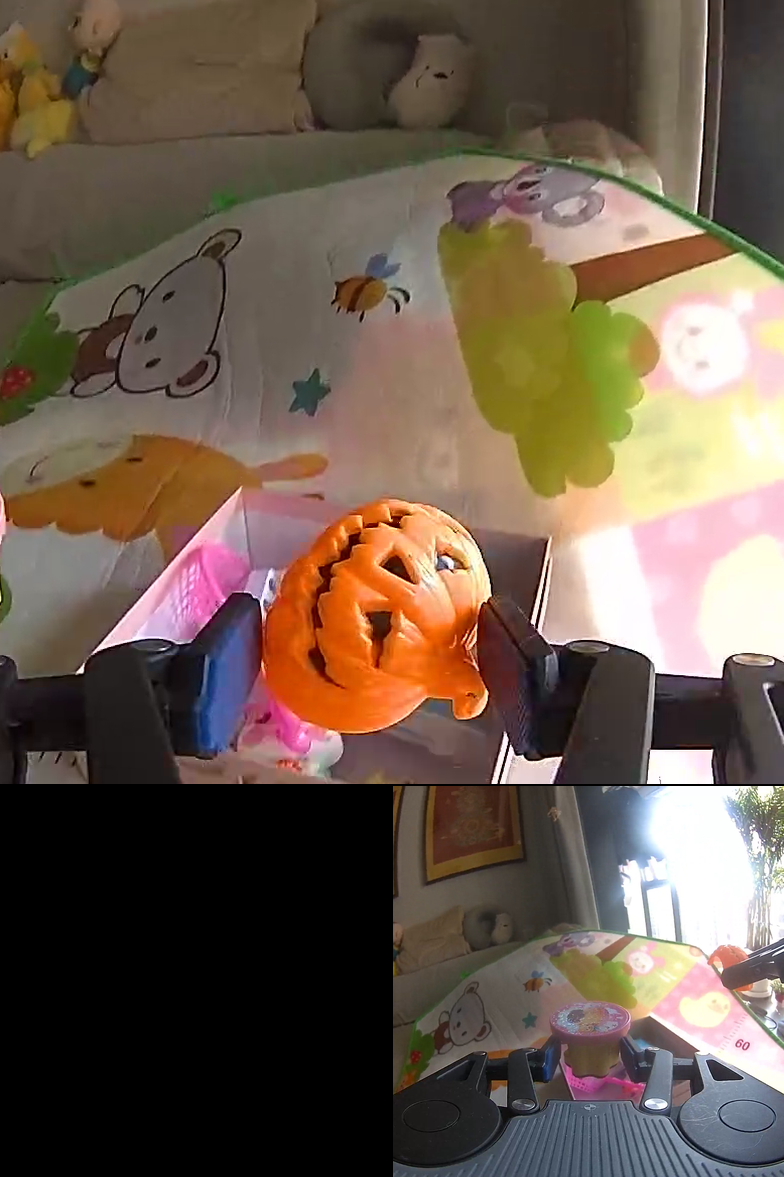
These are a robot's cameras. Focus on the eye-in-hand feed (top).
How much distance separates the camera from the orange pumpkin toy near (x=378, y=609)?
about 4.7in
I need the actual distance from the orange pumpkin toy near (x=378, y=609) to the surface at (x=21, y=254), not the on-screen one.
about 61.4in
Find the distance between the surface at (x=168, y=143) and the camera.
about 50.8in
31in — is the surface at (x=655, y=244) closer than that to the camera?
yes
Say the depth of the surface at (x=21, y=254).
about 56.3in
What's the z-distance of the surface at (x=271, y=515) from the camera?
about 18.3in
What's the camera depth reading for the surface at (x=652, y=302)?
about 22.1in
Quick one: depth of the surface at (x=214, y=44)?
about 51.8in
